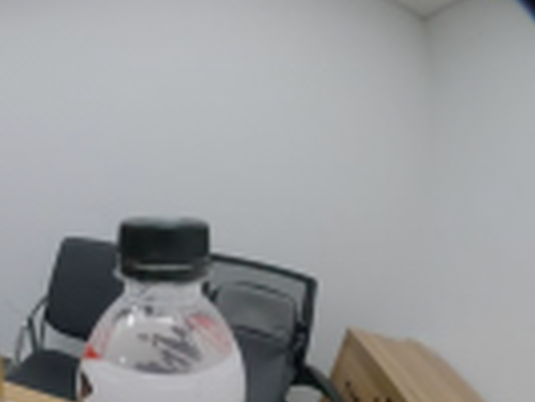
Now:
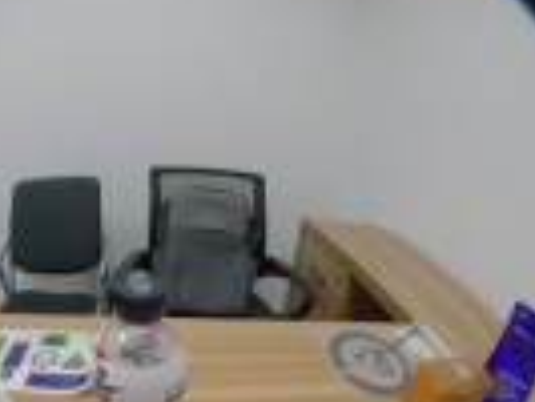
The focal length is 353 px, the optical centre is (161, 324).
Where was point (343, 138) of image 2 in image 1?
[399, 247]
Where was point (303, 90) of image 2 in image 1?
[367, 191]
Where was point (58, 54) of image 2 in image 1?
[130, 112]
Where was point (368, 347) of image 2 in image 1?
out of view
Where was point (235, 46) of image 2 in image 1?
[306, 135]
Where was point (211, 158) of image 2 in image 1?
[264, 252]
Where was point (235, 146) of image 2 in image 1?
[291, 243]
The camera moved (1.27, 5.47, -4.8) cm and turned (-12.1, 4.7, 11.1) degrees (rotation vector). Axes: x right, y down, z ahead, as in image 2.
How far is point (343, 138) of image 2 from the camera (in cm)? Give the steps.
In image 1: (399, 247)
Lens distortion: too large to triangulate
Depth ~ 136.0 cm
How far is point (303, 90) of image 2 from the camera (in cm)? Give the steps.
In image 1: (367, 191)
Lens distortion: too large to triangulate
Depth ~ 125.0 cm
